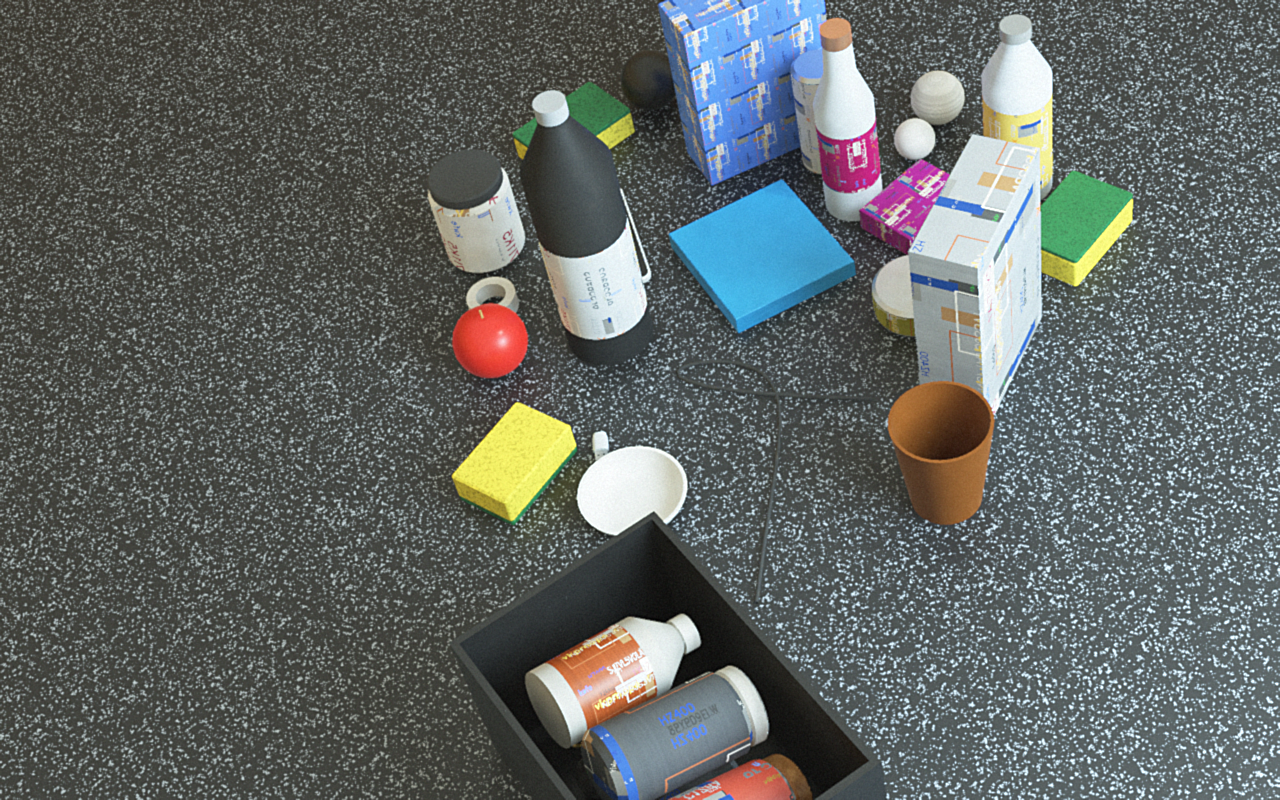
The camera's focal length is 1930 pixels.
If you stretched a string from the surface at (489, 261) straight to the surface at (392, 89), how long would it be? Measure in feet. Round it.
1 foot
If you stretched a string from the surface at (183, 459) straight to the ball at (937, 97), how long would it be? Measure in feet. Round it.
3 feet
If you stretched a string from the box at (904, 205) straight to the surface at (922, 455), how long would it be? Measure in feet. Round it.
1 foot
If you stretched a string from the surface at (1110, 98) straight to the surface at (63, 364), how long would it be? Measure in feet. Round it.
4 feet
